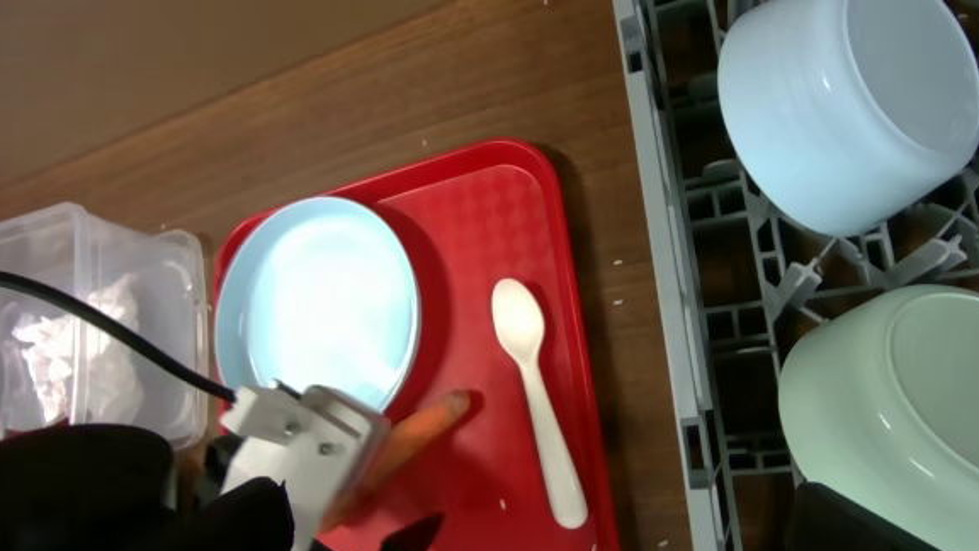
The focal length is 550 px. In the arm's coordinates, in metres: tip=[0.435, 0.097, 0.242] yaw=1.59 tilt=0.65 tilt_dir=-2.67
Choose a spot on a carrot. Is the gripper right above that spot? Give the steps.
Carrot: pixel (432, 419)
Going straight down, the gripper lands at: (666, 423)
Error right in the picture ≈ -0.143 m
Error up in the picture ≈ -0.001 m
Picture right, in the arm's axes = (cos(yaw), sin(yaw)) = (cos(1.59), sin(1.59)) = (-0.019, 1.000)
Picture up, in the arm's axes = (-sin(yaw), cos(yaw)) = (-1.000, -0.019)
Move = error right * picture right + error up * picture up = -0.143 * (-0.019, 1.000) + (-0.001) * (-1.000, -0.019) = (0.004, -0.143) m
New position = tip + move = (0.435, 0.097) + (0.004, -0.143) = (0.439, -0.046) m
Length of the move = sqrt(0.004^2 + (-0.143)^2) = 0.143 m
Lined up (within 0.02 m)? 0.143 >= 0.02, so no
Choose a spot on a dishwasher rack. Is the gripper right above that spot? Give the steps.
Dishwasher rack: pixel (757, 278)
Going straight down, the gripper lands at: (666, 423)
Error right in the picture ≈ 0.054 m
Error up in the picture ≈ 0.083 m
Picture right, in the arm's axes = (cos(yaw), sin(yaw)) = (cos(1.59), sin(1.59)) = (-0.019, 1.000)
Picture up, in the arm's axes = (-sin(yaw), cos(yaw)) = (-1.000, -0.019)
Move = error right * picture right + error up * picture up = 0.054 * (-0.019, 1.000) + 0.083 * (-1.000, -0.019) = (-0.084, 0.052) m
New position = tip + move = (0.435, 0.097) + (-0.084, 0.052) = (0.351, 0.149) m
Length of the move = sqrt((-0.084)^2 + 0.052^2) = 0.099 m
Lined up (within 0.02 m)? 0.099 >= 0.02, so no
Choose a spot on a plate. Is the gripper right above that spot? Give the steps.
Plate: pixel (320, 295)
Going straight down, the gripper lands at: (666, 423)
Error right in the picture ≈ -0.258 m
Error up in the picture ≈ 0.088 m
Picture right, in the arm's axes = (cos(yaw), sin(yaw)) = (cos(1.59), sin(1.59)) = (-0.019, 1.000)
Picture up, in the arm's axes = (-sin(yaw), cos(yaw)) = (-1.000, -0.019)
Move = error right * picture right + error up * picture up = -0.258 * (-0.019, 1.000) + 0.088 * (-1.000, -0.019) = (-0.083, -0.260) m
New position = tip + move = (0.435, 0.097) + (-0.083, -0.260) = (0.352, -0.163) m
Length of the move = sqrt((-0.083)^2 + (-0.260)^2) = 0.273 m
Lined up (within 0.02 m)? 0.273 >= 0.02, so no
